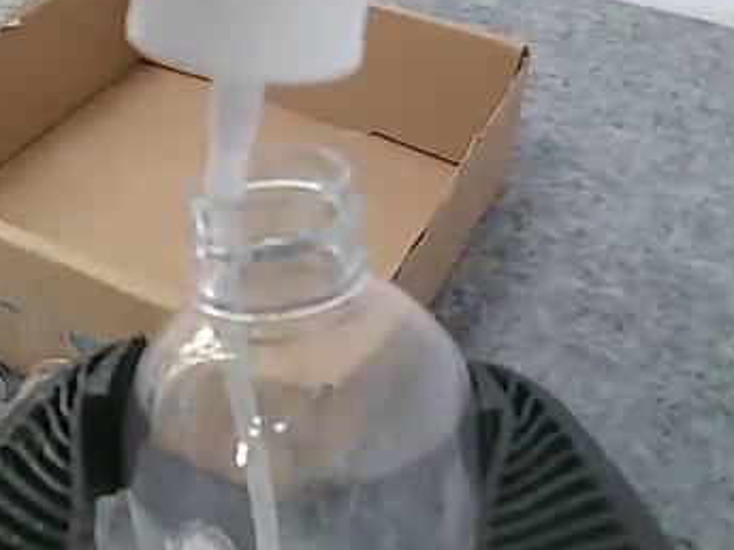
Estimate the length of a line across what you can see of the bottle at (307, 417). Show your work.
Actual size: about 3.9 cm
Edges: (131, 417), (472, 417)
Size in the image = 472 - 131 = 341 px
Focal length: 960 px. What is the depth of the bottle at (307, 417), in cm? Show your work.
Depth = focal length * actual size / size in the image = 960 * 3.9 / 341 = 11.0 cm
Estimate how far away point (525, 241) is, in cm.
33.6
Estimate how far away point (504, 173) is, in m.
0.346
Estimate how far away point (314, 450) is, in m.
0.101
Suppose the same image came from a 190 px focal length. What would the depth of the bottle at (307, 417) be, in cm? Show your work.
Depth = focal length * actual size / size in the image = 190 * 3.9 / 341 = 2.2 cm
